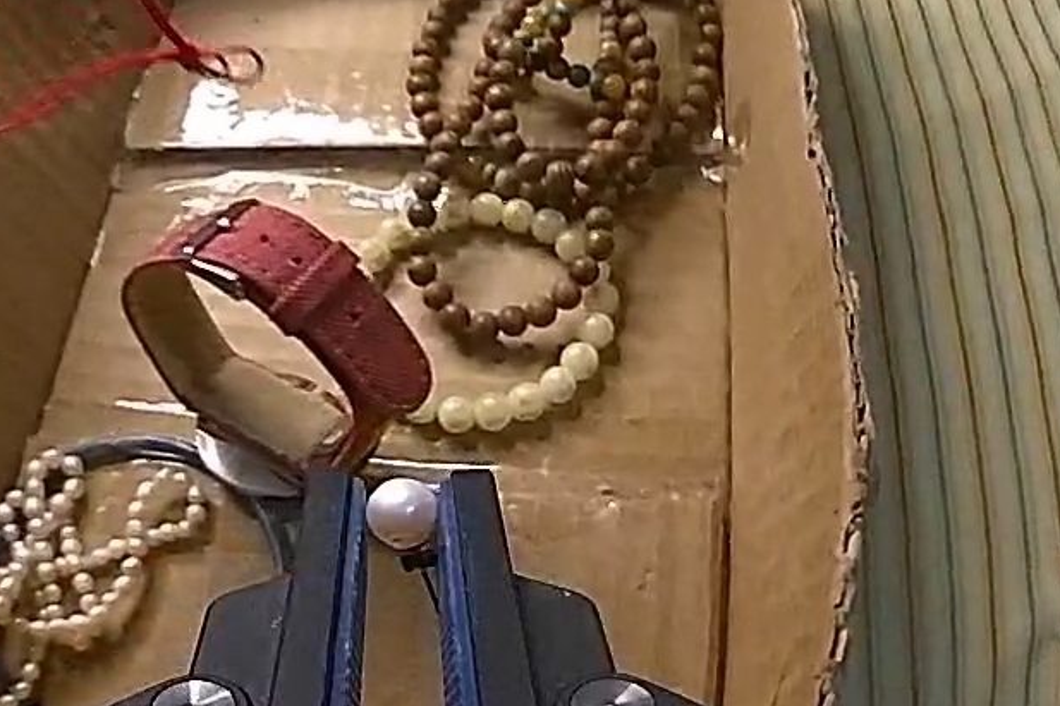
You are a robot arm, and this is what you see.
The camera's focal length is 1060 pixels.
(1) Would turning the camera left reduce the error in centring the red-strapped watch?
Solution: yes
(2) The red-strapped watch lands on which side, left or right, if the image is flipped top-to-bottom?
Solution: left
